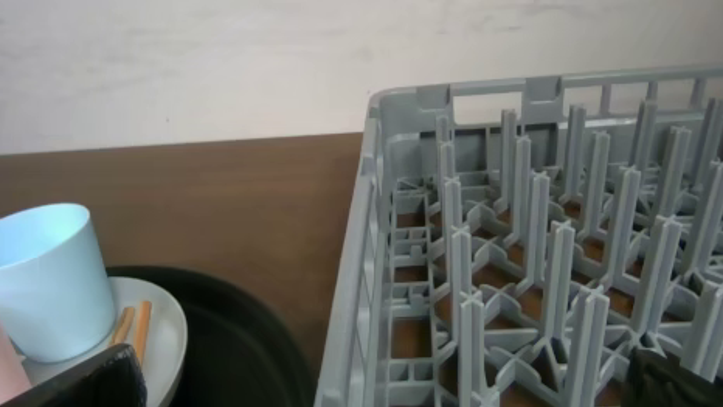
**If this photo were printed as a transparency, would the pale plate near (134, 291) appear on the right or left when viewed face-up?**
Left.

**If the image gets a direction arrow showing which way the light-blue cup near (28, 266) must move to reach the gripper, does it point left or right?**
Right.

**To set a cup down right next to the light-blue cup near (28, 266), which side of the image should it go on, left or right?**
Left.

